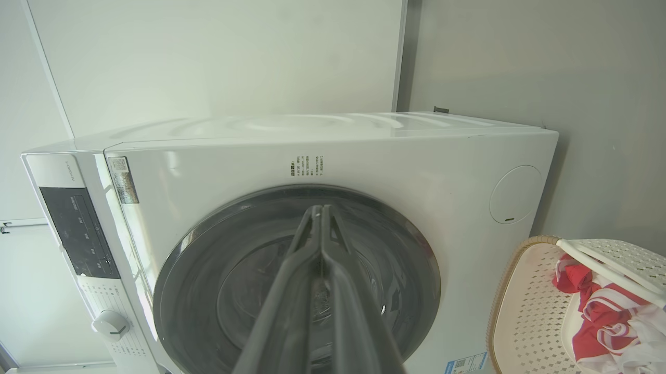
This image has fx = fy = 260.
Prompt: Estimate the camera's range to pixel (435, 339). Roughly is fine.
Response: 0.58 metres

Prompt: Between pixel (183, 293) and pixel (376, 85), how far is it? Roughly is fine.
Response: 0.95 metres

Prompt: From this vantage point, how far off is pixel (265, 143)? Roughly is fine.
Response: 0.36 metres

Prompt: Pixel (456, 79) and pixel (432, 303): which of them is farther from the lens?
Response: pixel (456, 79)

Prompt: Am I right that pixel (615, 315) is closer to the camera than pixel (376, 85), or not?
Response: yes

